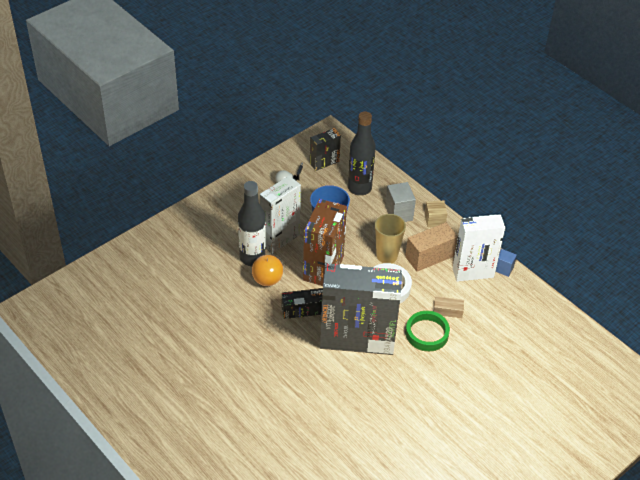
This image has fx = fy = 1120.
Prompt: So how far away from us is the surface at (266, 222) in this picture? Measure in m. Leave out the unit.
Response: 2.52

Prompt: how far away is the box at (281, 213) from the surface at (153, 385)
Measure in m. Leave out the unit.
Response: 0.48

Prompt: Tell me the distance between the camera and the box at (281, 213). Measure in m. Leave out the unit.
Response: 2.51

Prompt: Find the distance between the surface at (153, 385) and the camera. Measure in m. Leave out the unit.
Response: 2.33

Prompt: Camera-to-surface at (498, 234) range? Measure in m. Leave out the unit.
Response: 2.44

